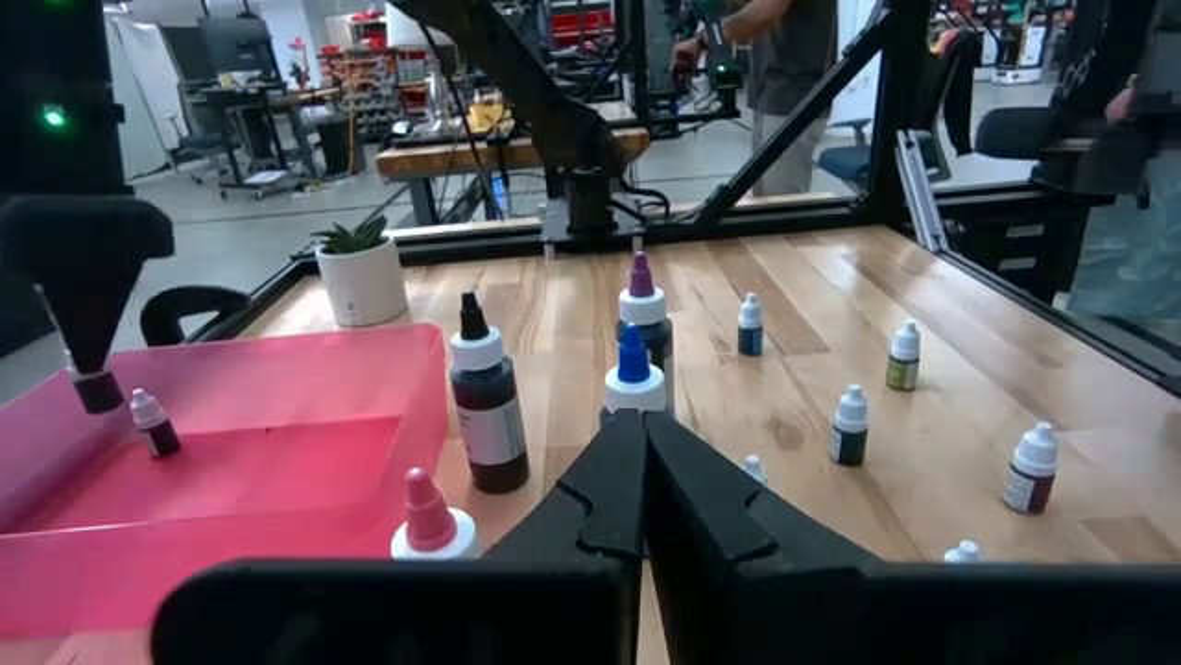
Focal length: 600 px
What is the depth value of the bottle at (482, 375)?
0.322 metres
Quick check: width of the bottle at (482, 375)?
0.034 metres
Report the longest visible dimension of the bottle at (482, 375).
0.119 metres
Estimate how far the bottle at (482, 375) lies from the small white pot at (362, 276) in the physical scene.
0.312 metres
